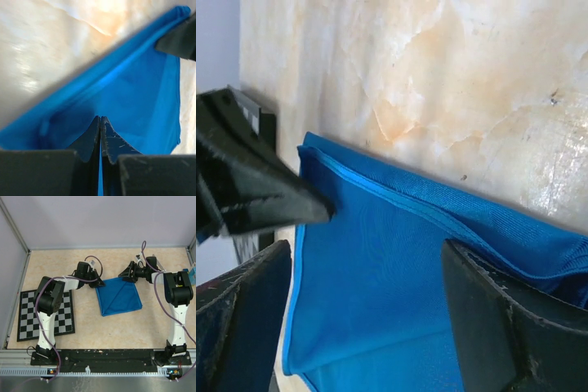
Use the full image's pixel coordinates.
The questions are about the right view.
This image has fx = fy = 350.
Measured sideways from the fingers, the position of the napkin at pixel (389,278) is 1 centimetre right.
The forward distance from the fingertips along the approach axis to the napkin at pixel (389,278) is 1 centimetre.
